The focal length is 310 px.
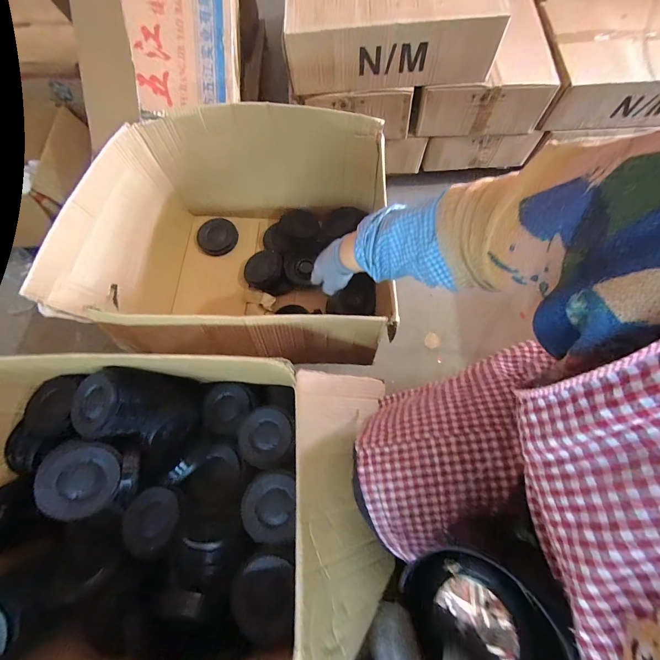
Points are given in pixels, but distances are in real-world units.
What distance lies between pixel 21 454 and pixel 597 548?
0.931 m

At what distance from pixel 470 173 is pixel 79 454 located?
1706mm

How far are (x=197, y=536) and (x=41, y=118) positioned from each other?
5.562 ft

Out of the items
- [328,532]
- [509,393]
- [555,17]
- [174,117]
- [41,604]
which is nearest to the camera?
[509,393]

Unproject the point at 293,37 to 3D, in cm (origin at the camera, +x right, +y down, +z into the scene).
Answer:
(-10.7, -86.7, 92.7)

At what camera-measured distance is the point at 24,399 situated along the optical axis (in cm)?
64.6

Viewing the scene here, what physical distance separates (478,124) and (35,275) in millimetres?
1435

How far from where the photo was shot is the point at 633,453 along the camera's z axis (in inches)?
7.13

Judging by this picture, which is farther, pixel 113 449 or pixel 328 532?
pixel 113 449

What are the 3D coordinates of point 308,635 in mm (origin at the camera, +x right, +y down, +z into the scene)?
(-28, 397, 406)

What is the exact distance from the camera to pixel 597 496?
19.4 cm

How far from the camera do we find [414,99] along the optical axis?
3.577 ft

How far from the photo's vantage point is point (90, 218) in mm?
681

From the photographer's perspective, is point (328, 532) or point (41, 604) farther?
point (41, 604)

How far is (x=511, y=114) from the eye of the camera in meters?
1.151

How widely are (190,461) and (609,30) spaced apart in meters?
2.041

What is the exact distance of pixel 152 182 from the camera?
793 millimetres

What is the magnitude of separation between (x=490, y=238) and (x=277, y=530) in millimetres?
571

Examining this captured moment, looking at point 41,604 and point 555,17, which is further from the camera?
point 555,17

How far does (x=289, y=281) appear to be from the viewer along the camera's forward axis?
904 mm

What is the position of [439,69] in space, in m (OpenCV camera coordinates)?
(0.371, -0.881, 1.058)

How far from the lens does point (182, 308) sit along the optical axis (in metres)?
0.893

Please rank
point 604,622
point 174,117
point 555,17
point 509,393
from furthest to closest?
point 555,17, point 174,117, point 509,393, point 604,622
